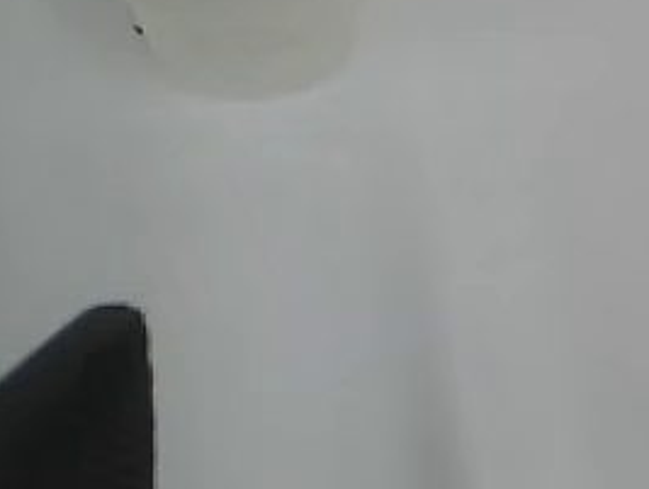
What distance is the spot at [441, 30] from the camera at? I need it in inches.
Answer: 11.3 in
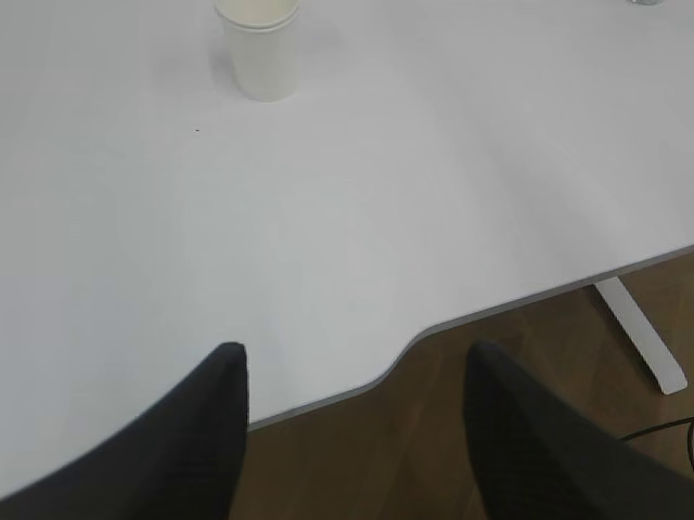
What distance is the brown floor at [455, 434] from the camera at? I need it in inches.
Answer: 38.9 in
